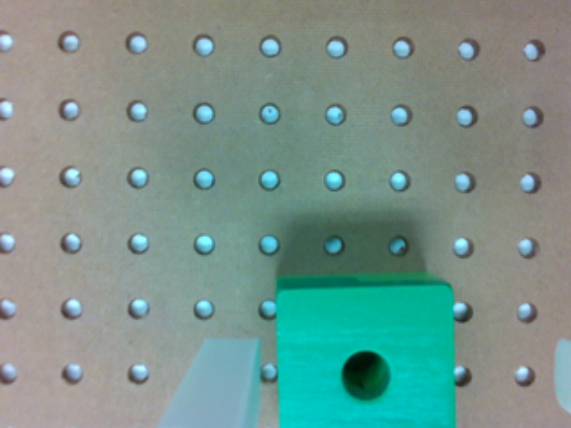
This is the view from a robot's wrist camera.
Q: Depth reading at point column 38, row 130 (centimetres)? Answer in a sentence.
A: Point column 38, row 130 lies at roughly 21.3 centimeters from the camera.
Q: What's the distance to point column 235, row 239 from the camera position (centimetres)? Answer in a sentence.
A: Judging by eye, point column 235, row 239 is 21.5 centimeters from the camera.
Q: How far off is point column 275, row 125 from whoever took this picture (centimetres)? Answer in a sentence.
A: In camera coordinates, point column 275, row 125 has a depth of 21.3 centimeters.
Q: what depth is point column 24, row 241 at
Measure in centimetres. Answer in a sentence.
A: The estimated depth of point column 24, row 241 from the camera is 21.5 centimeters.
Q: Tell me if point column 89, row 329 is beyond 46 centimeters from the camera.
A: no
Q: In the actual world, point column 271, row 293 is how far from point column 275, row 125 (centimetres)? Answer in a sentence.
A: The vector from point column 271, row 293 to point column 275, row 125 has a length of 6.5 centimeters.
